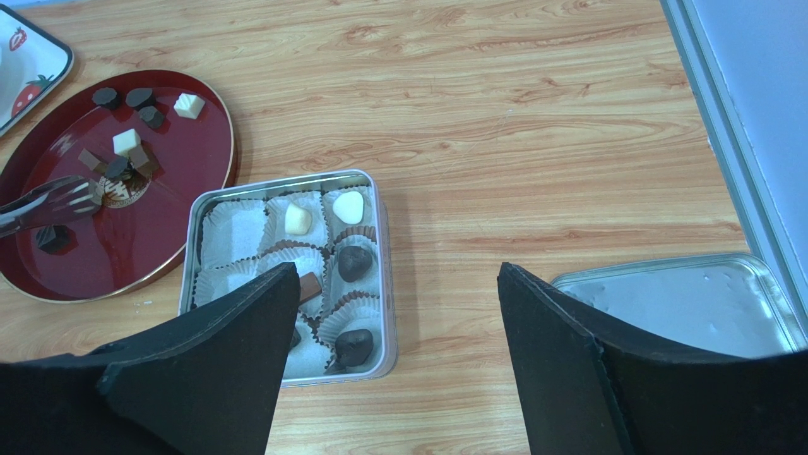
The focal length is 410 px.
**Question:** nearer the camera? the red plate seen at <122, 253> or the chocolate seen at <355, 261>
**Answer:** The chocolate.

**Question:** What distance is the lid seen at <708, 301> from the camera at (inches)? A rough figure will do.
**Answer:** Roughly 14 inches.

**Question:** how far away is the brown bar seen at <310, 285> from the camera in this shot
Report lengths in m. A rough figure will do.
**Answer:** Roughly 0.38 metres.

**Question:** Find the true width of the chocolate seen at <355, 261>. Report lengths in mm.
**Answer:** Roughly 32 millimetres.

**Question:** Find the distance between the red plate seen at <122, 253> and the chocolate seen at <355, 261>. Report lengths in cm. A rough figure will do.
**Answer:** Roughly 27 centimetres.

